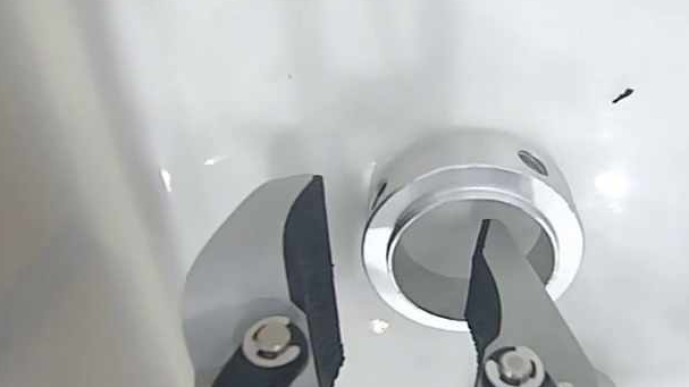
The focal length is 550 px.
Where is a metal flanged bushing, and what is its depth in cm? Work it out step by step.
Position in the image: (445, 184)
Edges: (363, 261), (569, 190)
Size in pixels = √((569 - 363)² + (261 - 190)²) = 218 px
Actual size ≈ 4.9 cm
Distance = focal length · actual size / size in pixels = 550 · 4.9 / 218 = 12.4 cm
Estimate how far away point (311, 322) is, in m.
0.100
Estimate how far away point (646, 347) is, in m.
0.161
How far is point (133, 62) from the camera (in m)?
0.112
